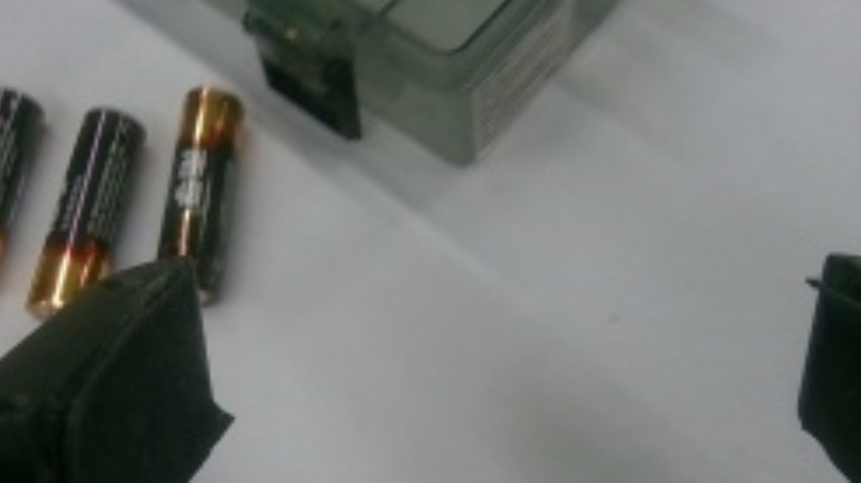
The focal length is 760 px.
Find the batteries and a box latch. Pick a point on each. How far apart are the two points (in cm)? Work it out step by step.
Batteries: at (85, 201), depth ≈ 16.5 cm
Box latch: at (306, 68), depth ≈ 15.8 cm
Difference across the image ≈ 5.6 cm
Depth difference = 16.5 − 15.8 = 0.7 cm
Straight-line distance = √(difference across the image² + depth difference²) = √(5.6² + 0.7²) = 5.6 cm
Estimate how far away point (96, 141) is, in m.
0.171
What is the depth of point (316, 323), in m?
0.165
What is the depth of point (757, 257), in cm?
16.3
